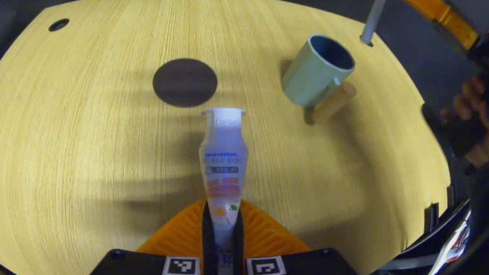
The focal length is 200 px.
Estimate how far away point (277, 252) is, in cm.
7.2
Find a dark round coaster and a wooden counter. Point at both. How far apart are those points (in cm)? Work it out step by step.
Dark round coaster: pixel (184, 83), depth ≈ 26.8 cm
Wooden counter: pixel (68, 150), depth ≈ 18.7 cm
Offset in the image plane ≈ 16.2 cm
Depth offset = 26.8 - 18.7 = 8.1 cm
Total distance = √(offset in the image plane² + depth offset²) = √(16.2² + 8.1²) = 18.1 cm
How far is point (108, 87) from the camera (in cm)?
24.4
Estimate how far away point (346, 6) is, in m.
0.51
